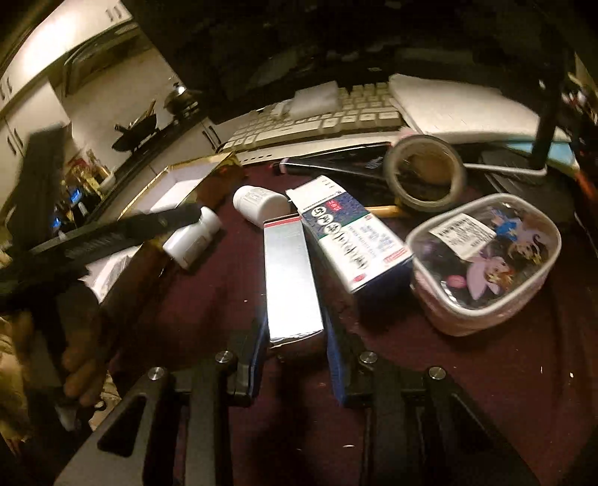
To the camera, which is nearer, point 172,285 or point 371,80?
point 172,285

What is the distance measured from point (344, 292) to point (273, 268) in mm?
43

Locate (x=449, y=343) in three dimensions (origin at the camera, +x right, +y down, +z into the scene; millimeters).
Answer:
(79, 46, 93)

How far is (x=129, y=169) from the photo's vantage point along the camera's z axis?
2.761 ft

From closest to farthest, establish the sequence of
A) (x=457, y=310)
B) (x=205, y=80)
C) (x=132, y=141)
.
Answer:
(x=457, y=310) → (x=205, y=80) → (x=132, y=141)

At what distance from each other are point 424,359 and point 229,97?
0.488 m

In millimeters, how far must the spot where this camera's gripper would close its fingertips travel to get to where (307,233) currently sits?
52

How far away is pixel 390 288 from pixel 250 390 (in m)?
0.080

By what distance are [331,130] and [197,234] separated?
0.194m

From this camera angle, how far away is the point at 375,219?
0.387ft

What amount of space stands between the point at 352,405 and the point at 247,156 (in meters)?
0.340

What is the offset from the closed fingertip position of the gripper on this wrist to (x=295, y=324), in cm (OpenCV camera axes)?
(-0.2, -0.3, -2.4)

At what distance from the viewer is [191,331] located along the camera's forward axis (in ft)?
0.536

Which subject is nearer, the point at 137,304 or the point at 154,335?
the point at 154,335

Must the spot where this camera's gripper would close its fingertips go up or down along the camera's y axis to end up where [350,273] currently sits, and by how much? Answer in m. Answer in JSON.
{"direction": "up", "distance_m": 0.027}

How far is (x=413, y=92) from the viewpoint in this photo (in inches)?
7.69

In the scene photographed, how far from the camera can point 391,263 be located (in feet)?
0.325

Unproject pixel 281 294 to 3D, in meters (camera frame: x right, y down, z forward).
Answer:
(-0.008, 0.021, 0.119)

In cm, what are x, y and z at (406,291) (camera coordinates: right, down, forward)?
(6.1, 2.1, 11.7)

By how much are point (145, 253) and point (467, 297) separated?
26.6 cm

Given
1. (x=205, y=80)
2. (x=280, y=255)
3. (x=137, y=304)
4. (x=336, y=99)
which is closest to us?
(x=280, y=255)

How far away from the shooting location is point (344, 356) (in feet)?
0.255

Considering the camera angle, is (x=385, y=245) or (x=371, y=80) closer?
(x=385, y=245)

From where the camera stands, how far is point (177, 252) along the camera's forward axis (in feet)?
0.635

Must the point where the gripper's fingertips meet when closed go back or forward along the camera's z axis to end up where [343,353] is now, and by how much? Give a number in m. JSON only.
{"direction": "back", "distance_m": 0.050}

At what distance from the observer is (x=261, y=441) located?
0.094 metres

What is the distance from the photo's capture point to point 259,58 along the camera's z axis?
273 mm
